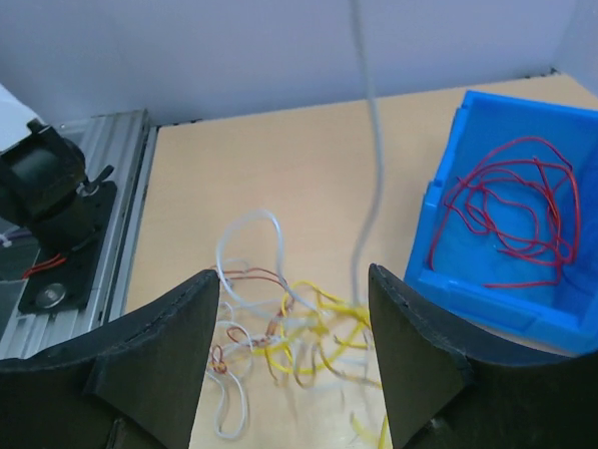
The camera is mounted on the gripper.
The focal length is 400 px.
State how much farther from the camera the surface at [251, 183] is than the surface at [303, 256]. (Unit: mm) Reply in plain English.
by 90 millimetres
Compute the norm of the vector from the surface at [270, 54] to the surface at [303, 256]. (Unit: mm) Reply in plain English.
It's about 369 millimetres.
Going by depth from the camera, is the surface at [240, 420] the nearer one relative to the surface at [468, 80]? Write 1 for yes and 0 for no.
1
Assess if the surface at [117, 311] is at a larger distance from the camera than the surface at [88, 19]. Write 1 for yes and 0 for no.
0
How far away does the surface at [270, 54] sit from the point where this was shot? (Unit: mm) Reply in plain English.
638 millimetres, roughly.
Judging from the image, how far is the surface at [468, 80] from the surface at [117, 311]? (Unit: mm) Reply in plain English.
About 685 millimetres.
